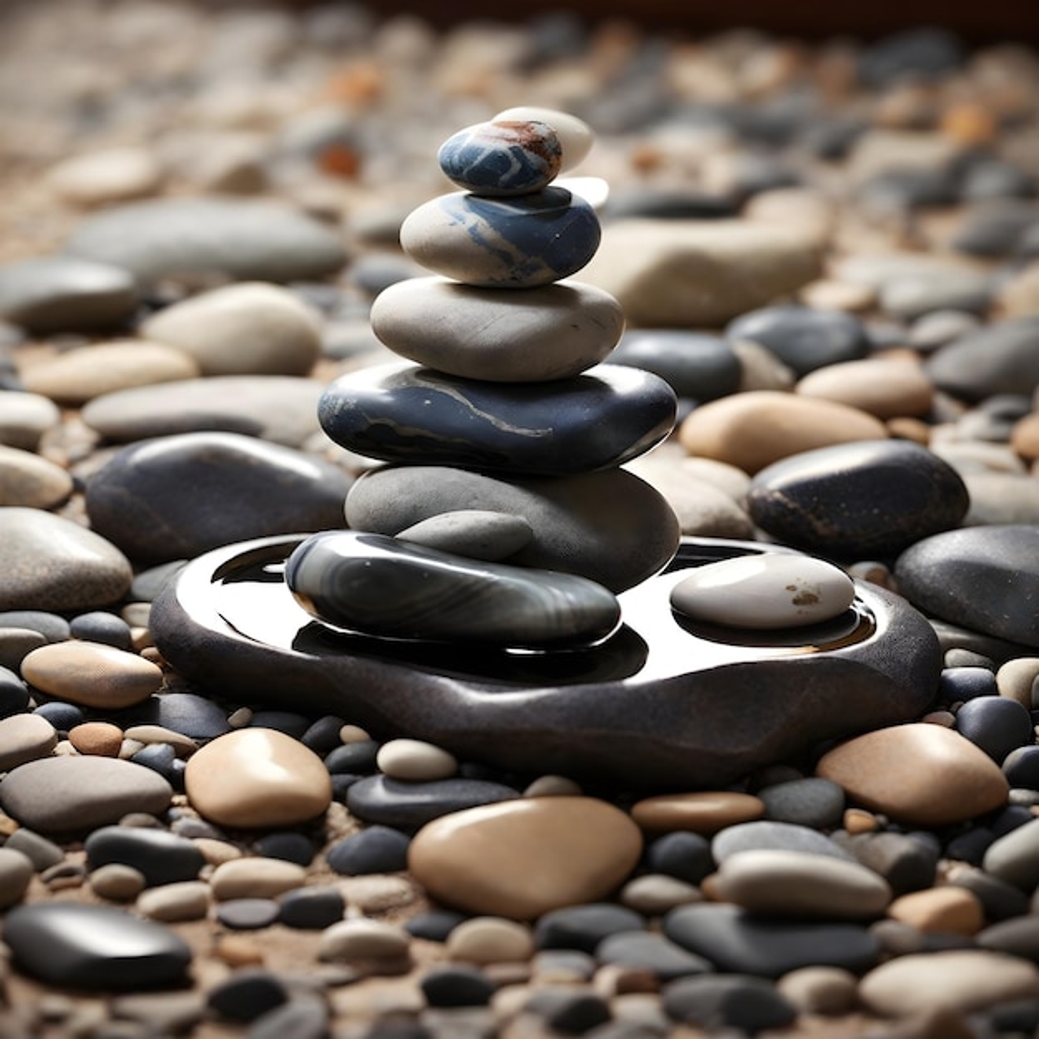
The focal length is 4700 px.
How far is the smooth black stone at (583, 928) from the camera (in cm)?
130.0
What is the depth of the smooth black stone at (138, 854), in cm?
132.5
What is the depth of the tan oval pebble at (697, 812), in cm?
134.1
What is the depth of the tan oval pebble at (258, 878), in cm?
131.9
